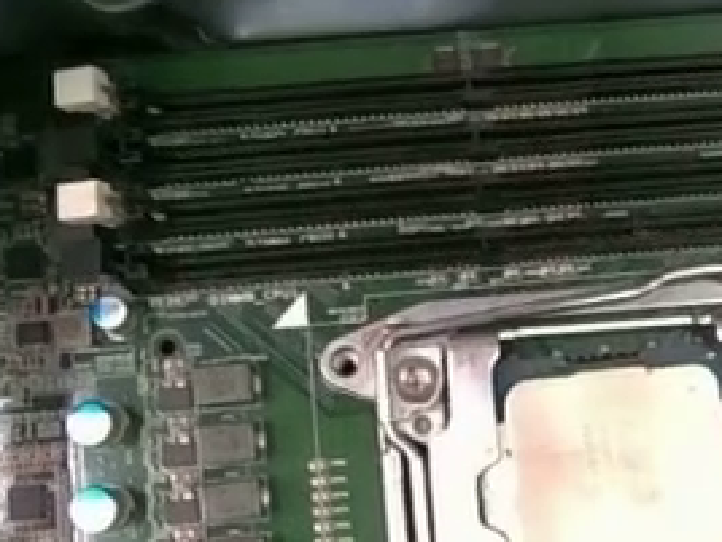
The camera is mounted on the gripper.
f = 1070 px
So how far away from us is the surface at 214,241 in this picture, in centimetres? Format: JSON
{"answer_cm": 20.6}
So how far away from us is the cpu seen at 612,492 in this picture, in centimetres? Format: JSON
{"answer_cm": 18.3}
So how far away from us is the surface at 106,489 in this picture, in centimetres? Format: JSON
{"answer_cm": 19.0}
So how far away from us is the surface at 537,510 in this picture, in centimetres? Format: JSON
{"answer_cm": 18.4}
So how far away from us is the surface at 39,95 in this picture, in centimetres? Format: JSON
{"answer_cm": 21.6}
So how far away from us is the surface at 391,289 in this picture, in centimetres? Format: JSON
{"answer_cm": 20.2}
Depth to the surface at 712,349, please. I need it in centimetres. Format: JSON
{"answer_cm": 19.0}
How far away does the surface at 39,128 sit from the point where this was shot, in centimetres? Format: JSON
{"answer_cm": 21.4}
